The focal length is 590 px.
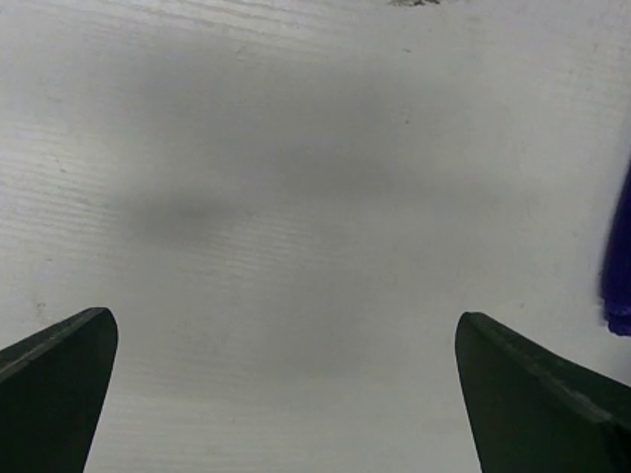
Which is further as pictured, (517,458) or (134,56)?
(134,56)

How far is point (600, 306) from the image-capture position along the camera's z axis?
0.921 feet

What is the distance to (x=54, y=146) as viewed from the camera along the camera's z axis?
21.2 centimetres

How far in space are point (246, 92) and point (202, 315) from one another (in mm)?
93

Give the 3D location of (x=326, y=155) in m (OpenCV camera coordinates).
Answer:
(0.004, -0.032, 0.234)

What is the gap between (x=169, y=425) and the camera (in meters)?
0.260

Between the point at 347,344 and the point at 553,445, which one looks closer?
the point at 553,445

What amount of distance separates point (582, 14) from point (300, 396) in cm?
19.9

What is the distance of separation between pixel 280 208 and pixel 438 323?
0.309 ft

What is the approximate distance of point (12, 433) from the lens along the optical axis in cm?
9.6

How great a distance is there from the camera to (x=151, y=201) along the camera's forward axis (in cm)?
22.7

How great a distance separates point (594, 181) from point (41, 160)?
0.738 ft

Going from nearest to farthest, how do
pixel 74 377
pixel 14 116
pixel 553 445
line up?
pixel 553 445
pixel 74 377
pixel 14 116

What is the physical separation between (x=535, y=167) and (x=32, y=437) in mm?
216

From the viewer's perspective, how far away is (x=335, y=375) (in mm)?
273

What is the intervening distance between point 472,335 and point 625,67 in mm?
166

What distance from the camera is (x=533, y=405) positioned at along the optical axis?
0.101 meters

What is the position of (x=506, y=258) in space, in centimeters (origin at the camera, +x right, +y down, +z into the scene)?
(8.5, 1.0, 26.4)

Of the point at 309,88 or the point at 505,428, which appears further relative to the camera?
the point at 309,88

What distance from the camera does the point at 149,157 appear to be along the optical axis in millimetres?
221

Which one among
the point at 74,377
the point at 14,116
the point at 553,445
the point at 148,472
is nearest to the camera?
the point at 553,445

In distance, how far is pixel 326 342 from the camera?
10.43 inches

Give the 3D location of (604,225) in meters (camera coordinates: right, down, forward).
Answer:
(0.130, -0.005, 0.266)
